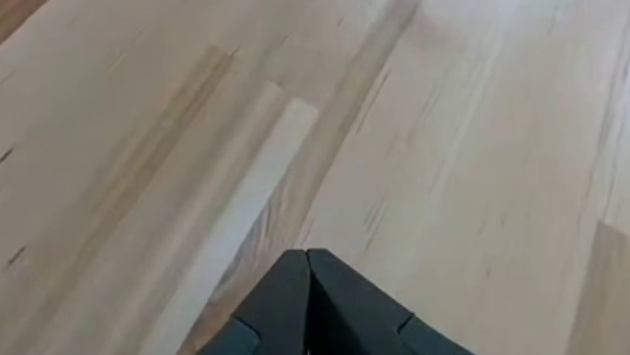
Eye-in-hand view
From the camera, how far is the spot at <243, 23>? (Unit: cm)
around 16.9 cm
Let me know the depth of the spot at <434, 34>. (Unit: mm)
around 191 mm
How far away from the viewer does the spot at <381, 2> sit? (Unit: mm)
around 191 mm
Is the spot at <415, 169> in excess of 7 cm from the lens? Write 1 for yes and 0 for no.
1
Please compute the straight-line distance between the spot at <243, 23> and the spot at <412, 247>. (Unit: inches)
around 3.4 in
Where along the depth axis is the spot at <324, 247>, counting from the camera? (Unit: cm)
around 14.6 cm
